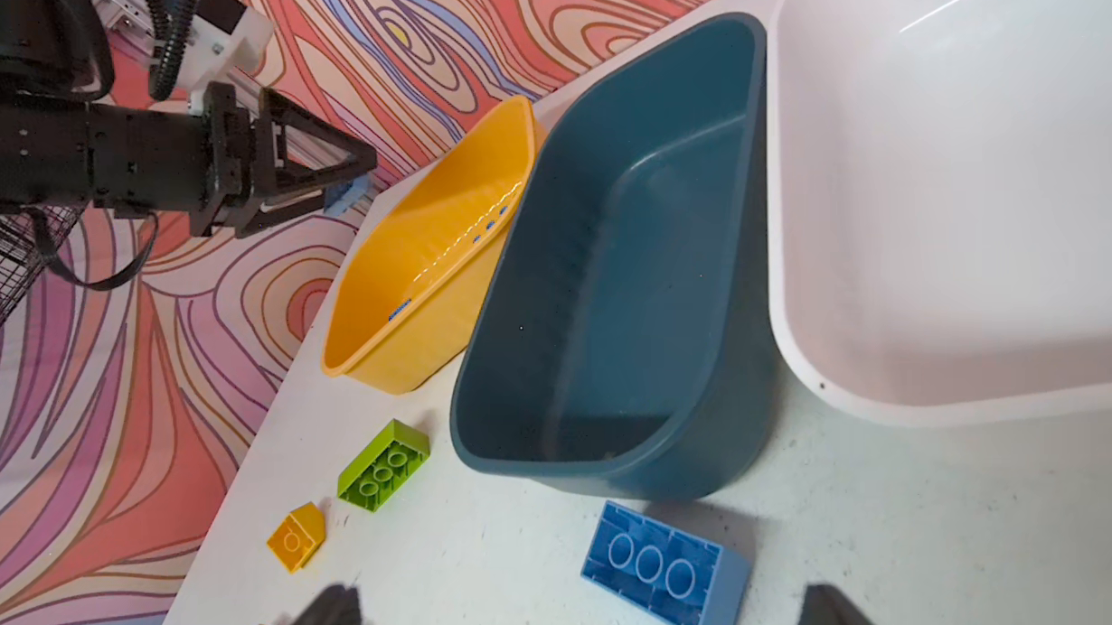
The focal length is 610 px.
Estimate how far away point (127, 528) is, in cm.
67.1
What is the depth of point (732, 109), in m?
0.37
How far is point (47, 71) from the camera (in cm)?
31.7
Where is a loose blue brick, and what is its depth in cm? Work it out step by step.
Pixel: (663, 573)
Edge pixels: (590, 545), (738, 605)
Size in pixels = sqrt((738 - 590)^2 + (605 - 545)^2) = 160 px
Actual size ≈ 6.8 cm
Distance = focal length * actual size / size in pixels = 610 * 6.8 / 160 = 25.9 cm
